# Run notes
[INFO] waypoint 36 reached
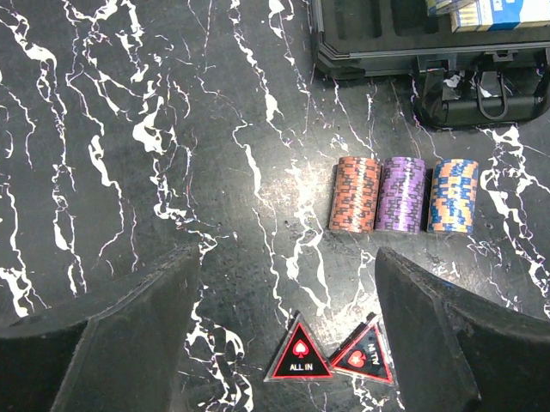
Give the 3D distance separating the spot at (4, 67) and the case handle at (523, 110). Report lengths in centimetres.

Approximately 52.0 centimeters

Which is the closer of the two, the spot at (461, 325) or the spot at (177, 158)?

The spot at (461, 325)

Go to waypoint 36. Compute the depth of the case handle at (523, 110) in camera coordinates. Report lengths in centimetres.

Approximately 35.2 centimeters

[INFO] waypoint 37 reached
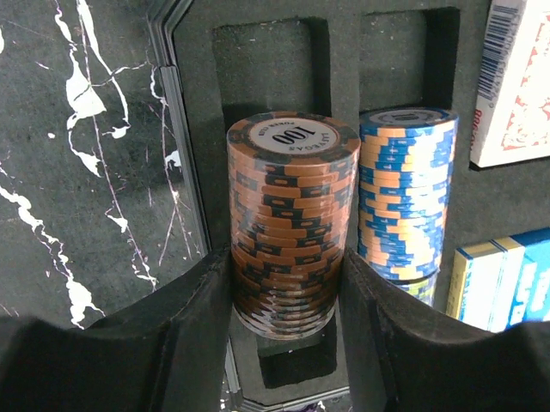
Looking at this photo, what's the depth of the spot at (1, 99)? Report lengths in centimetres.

Approximately 16.0 centimeters

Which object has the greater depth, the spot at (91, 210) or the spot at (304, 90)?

The spot at (91, 210)

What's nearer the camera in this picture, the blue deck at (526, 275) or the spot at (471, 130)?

The spot at (471, 130)

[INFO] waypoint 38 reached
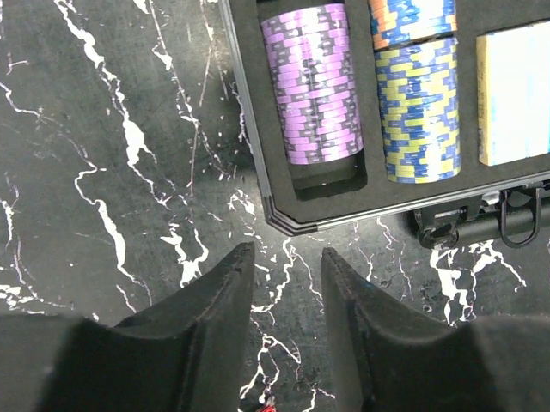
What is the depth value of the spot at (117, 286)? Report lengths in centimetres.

Approximately 26.7 centimeters

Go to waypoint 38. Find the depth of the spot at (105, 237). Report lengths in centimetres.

Approximately 25.5 centimeters

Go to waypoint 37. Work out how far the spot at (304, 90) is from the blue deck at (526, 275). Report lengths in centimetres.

Approximately 14.9 centimeters

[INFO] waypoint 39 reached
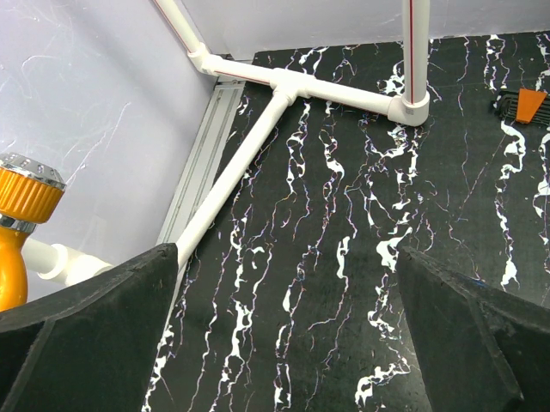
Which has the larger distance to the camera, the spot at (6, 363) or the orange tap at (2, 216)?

The orange tap at (2, 216)

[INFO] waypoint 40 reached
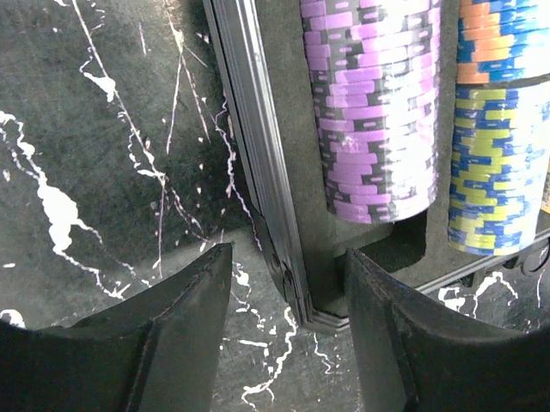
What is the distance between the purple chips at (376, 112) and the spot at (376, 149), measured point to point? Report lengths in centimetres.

Approximately 1.1 centimeters

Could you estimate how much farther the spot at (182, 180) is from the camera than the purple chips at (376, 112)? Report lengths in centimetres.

Approximately 5.8 centimeters

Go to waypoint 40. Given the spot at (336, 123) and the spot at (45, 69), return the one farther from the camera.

The spot at (45, 69)

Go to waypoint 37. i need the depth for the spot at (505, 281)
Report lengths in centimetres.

Approximately 18.4 centimeters

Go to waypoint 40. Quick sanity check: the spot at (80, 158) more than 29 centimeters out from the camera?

No

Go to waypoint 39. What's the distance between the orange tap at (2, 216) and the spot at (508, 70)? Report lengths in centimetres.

Approximately 57.0 centimeters

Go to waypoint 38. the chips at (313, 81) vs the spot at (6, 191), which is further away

The spot at (6, 191)

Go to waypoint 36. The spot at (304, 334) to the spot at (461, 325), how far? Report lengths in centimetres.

Approximately 28.8 centimeters

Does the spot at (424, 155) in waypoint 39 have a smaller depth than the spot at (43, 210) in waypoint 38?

No

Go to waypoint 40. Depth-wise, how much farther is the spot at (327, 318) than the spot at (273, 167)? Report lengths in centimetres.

Approximately 3.3 centimeters

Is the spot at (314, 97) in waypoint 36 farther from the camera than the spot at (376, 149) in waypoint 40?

Yes

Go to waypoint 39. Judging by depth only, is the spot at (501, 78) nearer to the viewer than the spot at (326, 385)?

No

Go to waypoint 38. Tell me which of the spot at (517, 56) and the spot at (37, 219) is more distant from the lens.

The spot at (37, 219)

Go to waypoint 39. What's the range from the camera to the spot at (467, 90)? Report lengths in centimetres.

Approximately 49.0 centimeters

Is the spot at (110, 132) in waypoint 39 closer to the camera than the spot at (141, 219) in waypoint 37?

No

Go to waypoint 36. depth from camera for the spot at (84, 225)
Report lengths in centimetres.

Approximately 36.6 centimeters

